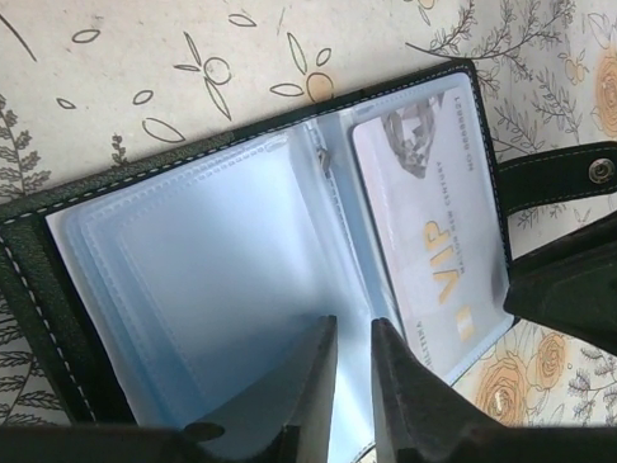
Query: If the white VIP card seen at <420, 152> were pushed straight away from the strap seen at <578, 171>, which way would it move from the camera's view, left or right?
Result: Left.
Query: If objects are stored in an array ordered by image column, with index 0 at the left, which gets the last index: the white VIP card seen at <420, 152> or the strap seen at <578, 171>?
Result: The strap.
